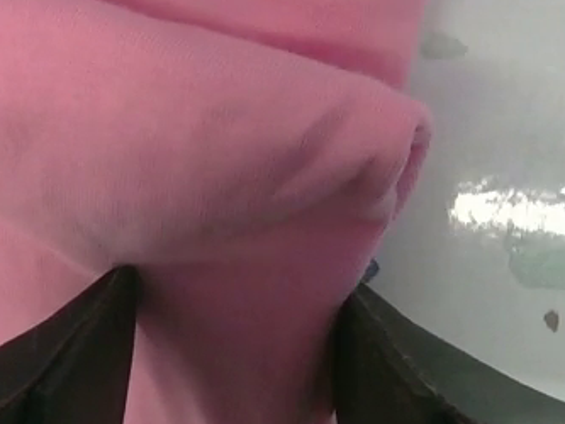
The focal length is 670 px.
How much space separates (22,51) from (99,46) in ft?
0.041

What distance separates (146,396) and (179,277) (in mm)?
32

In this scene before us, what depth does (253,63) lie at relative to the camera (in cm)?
10.6

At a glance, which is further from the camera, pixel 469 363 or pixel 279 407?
pixel 279 407

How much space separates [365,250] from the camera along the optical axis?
0.397 feet

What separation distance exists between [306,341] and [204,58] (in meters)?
0.056

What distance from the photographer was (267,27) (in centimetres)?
12.0

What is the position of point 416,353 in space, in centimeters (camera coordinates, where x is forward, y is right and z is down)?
(9.5, 1.9, 2.0)

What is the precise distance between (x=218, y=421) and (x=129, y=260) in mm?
38

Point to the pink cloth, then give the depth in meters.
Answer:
(17,43), 0.104 meters

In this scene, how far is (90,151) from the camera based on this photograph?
0.109 meters

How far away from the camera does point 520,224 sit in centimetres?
14.2

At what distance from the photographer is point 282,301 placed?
124mm

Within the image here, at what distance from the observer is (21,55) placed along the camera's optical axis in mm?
104

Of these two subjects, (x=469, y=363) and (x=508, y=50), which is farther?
(x=508, y=50)

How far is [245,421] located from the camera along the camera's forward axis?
0.441 feet

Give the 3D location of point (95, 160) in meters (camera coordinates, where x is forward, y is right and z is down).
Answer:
(0.110, -0.031, -0.009)
